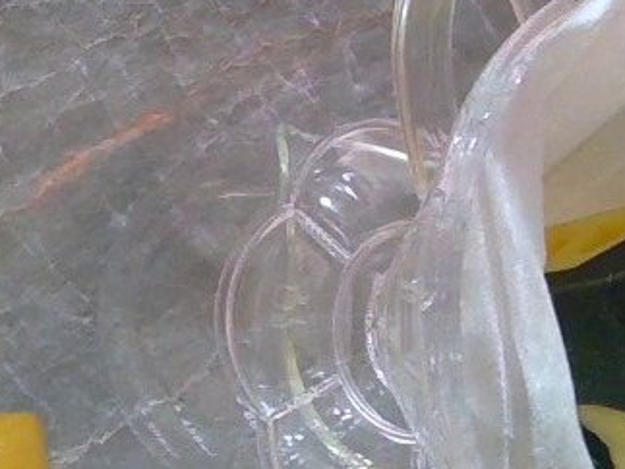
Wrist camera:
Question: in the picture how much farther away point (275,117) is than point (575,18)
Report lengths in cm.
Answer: 18.8 centimeters.

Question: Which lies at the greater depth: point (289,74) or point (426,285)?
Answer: Point (289,74).

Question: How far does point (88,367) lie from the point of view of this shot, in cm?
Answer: 25.0 centimeters.

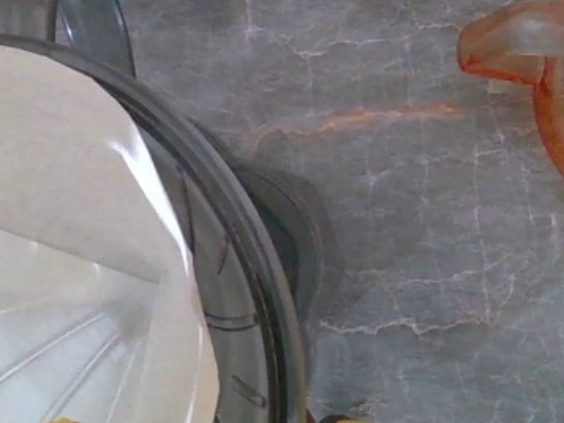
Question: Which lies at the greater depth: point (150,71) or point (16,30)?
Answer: Point (150,71).

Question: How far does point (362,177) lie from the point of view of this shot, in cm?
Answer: 25.2 centimeters.

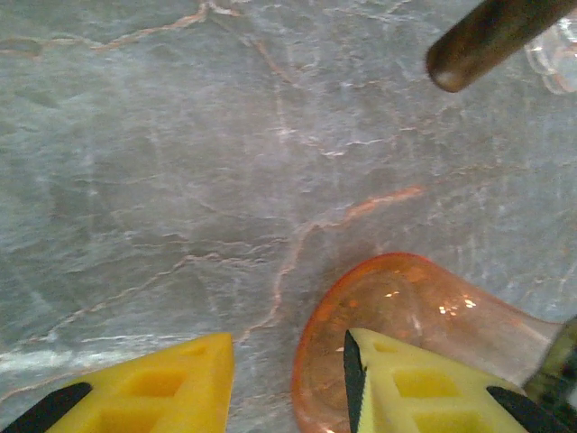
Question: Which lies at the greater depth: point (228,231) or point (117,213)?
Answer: Point (228,231).

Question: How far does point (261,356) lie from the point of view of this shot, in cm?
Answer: 15.3 centimeters.

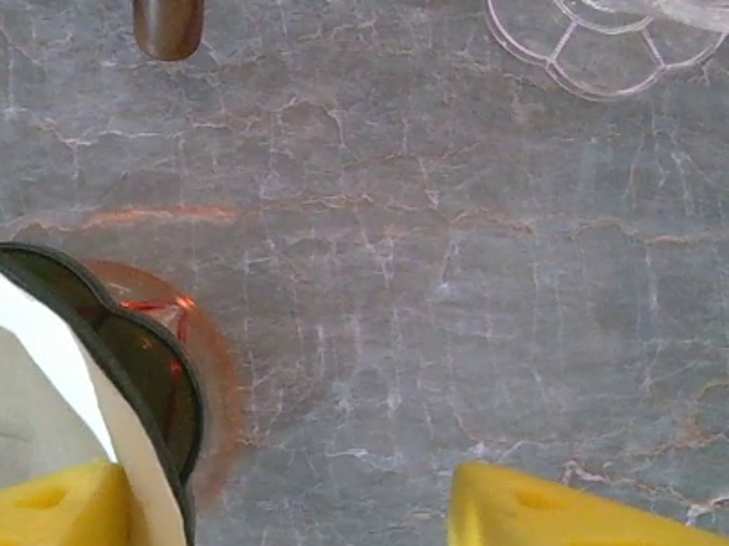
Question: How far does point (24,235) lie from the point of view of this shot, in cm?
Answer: 24.1 centimeters.

